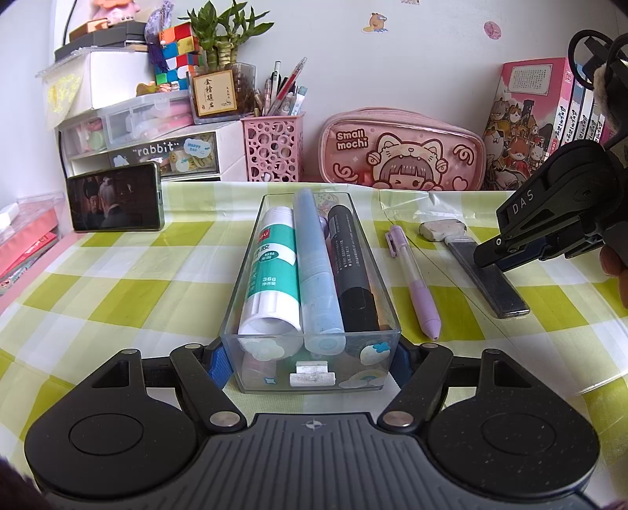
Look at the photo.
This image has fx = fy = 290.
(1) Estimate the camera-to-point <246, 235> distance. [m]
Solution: 0.271m
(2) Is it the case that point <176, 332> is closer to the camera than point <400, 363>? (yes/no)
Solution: No
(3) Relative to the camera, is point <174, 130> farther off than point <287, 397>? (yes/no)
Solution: Yes
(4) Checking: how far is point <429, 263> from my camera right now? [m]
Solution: 0.228m
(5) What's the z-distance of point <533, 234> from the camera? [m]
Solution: 0.142m
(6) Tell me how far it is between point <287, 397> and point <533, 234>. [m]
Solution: 0.168m
